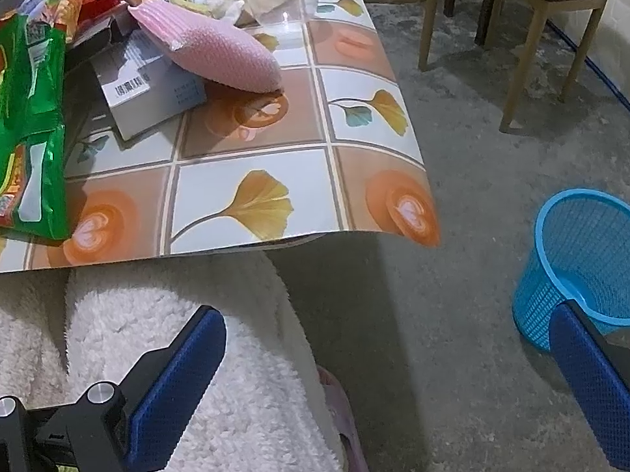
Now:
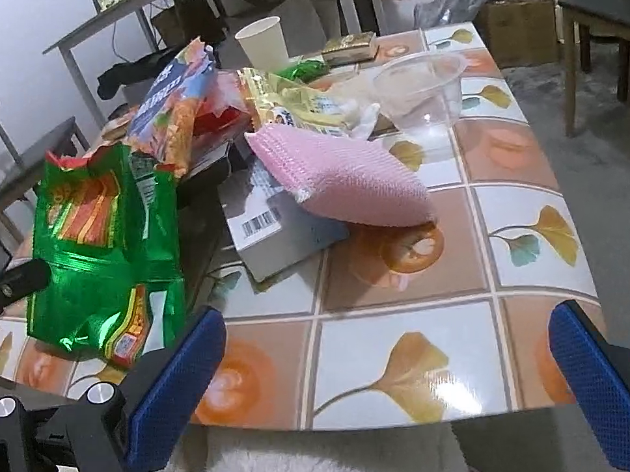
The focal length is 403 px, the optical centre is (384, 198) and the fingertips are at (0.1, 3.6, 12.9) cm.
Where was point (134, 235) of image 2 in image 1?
[18, 100]
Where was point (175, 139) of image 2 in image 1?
[66, 11]
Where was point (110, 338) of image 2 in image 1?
out of view
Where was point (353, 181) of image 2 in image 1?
[217, 41]
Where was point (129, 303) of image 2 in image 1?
[8, 167]
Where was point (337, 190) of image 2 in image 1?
[204, 45]
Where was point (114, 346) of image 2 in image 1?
out of view
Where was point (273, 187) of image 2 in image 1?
[144, 59]
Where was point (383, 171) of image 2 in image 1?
[243, 41]
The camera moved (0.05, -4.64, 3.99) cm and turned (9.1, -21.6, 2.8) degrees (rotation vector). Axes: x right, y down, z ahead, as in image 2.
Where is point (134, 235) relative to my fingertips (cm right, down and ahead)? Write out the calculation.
Match in image 1: (18, 100)
Lens distortion: too large to triangulate
Estimated depth: about 23.9 cm
Right of the camera: about -17.3 cm
Down from the camera: about 2.5 cm
From the fingertips = (right, down, depth) - fingertips = (-17.3, 2.5, 23.9) - (0.1, 3.6, 12.9) = (-17.4, -1.1, 11.0) cm
Between the fingers? no
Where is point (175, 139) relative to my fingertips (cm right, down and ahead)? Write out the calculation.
Match in image 1: (66, 11)
Lens distortion: too large to triangulate
Estimated depth: about 24.8 cm
Right of the camera: about -14.4 cm
Down from the camera: about -4.1 cm
From the fingertips = (right, down, depth) - fingertips = (-14.4, -4.1, 24.8) - (0.1, 3.6, 12.9) = (-14.5, -7.7, 11.9) cm
Between the fingers? no
